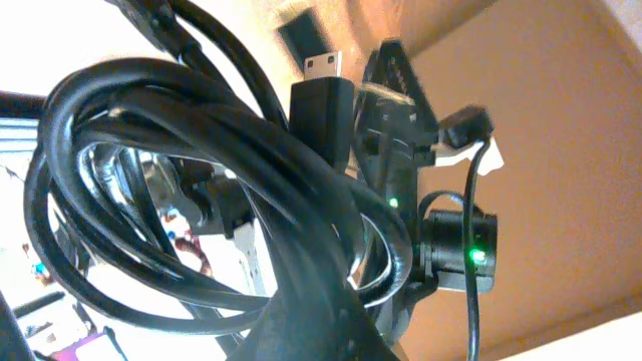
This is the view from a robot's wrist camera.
### Need to know the nearer one: the metal-tipped plug at pixel 321,85 or point 626,187. Use a full sentence.
In the depth comparison of the metal-tipped plug at pixel 321,85 and point 626,187, the closer one is the metal-tipped plug at pixel 321,85.

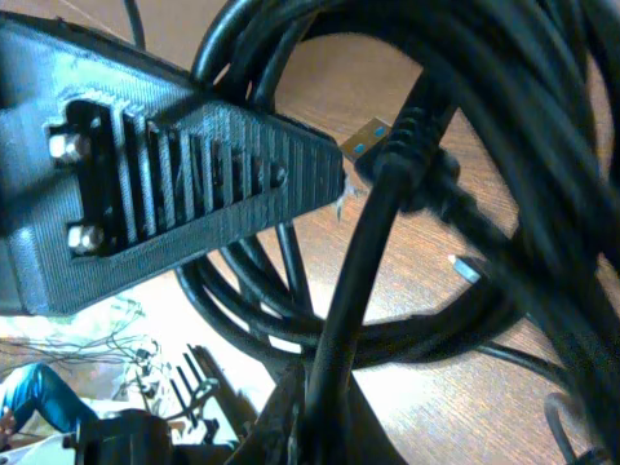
### Need to know the nearer one: point 134,60 or point 56,331. Use a full sentence.
In the depth comparison of point 134,60 and point 56,331, the closer one is point 134,60.

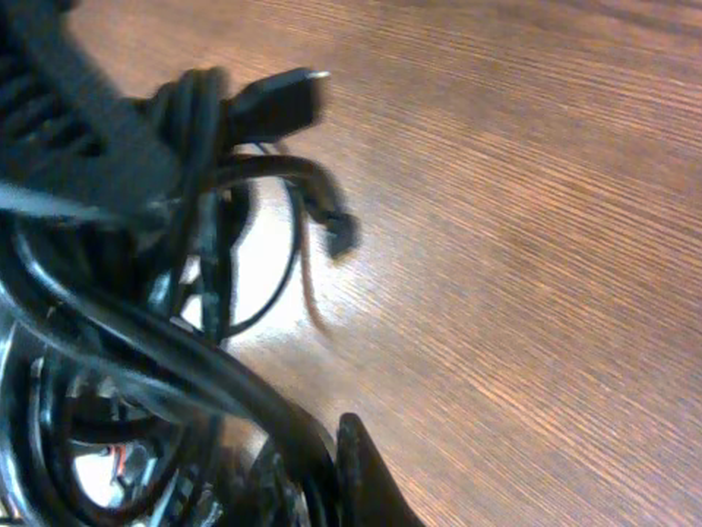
### Need to know the nearer one: point 500,280 or point 68,97. Use a full sentence.
In the depth comparison of point 500,280 and point 68,97, the closer one is point 68,97.

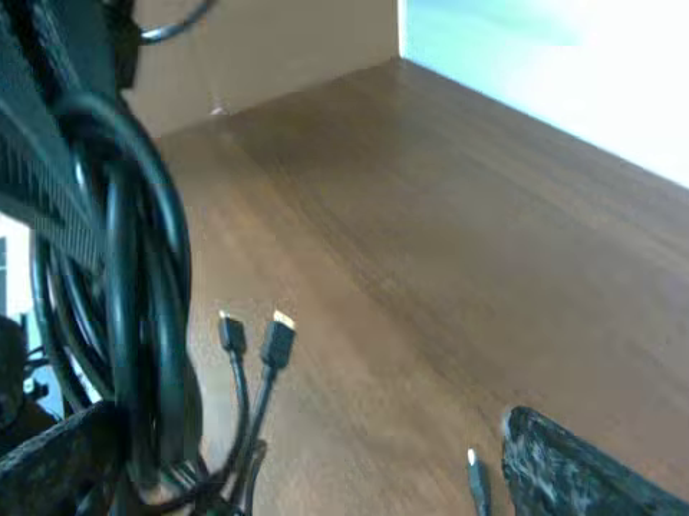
### Need to know the nearer one: point 66,277 or point 547,278. Use a full sentence.
In the depth comparison of point 66,277 and point 547,278, the closer one is point 66,277.

